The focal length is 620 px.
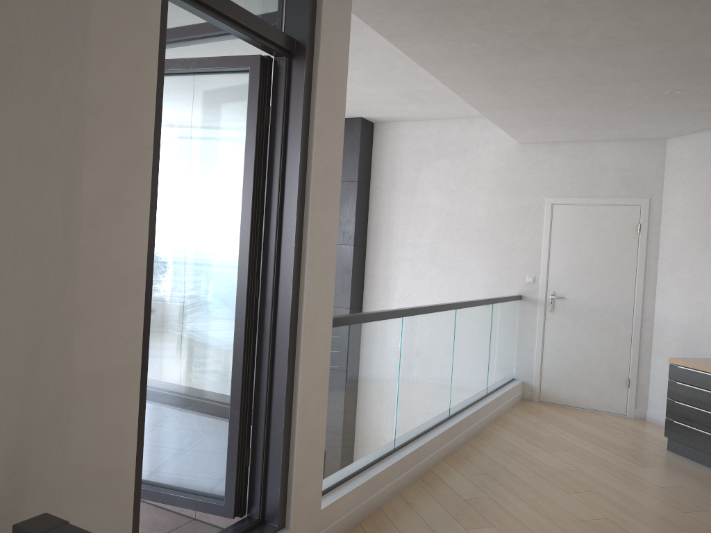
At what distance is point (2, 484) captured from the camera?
100 centimetres

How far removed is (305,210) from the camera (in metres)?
2.68

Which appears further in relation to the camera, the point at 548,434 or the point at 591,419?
the point at 591,419

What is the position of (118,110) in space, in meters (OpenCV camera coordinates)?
(-0.68, -0.44, 1.76)

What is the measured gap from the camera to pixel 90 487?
5.76 feet

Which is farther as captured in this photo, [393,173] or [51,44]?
[393,173]

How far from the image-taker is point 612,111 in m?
4.97

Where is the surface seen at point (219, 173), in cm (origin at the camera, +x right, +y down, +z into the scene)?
(-61, -41, 274)

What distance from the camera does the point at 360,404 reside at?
11.2 ft

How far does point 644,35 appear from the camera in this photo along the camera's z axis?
3.34 m

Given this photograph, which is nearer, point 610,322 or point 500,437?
point 500,437

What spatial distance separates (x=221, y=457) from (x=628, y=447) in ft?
11.9

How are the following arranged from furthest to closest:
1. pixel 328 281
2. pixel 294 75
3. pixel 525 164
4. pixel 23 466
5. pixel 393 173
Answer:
pixel 393 173 → pixel 525 164 → pixel 328 281 → pixel 294 75 → pixel 23 466

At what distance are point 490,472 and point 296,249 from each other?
242 centimetres

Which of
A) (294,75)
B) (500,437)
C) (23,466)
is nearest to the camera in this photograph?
(23,466)

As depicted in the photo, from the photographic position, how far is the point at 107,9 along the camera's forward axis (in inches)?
67.0

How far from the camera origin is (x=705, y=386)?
459 centimetres

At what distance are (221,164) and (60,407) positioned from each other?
1.46 m

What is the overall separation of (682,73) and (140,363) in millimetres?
3751

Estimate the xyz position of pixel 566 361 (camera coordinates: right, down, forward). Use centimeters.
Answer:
(215, 97, 627)

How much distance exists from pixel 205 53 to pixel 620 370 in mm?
4933

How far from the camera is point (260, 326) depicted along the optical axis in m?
2.71

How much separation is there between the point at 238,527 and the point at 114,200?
156 centimetres
